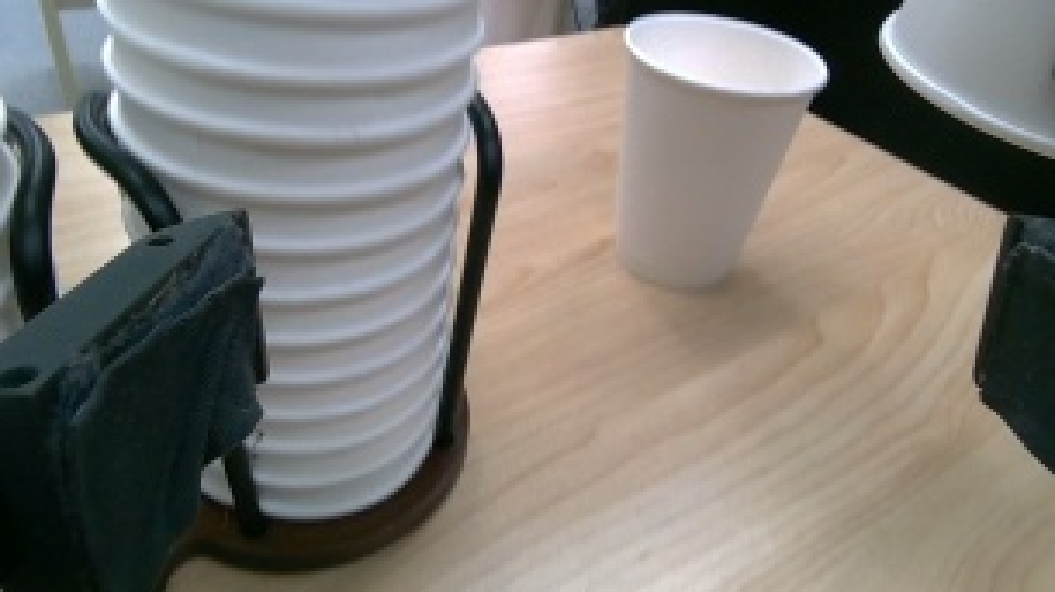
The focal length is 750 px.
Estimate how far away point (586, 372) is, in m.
0.308
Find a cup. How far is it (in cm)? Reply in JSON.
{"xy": [696, 167], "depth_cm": 31.7}
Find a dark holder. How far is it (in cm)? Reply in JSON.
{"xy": [233, 534], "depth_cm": 21.9}
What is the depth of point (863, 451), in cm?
28.9
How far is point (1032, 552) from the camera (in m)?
0.259
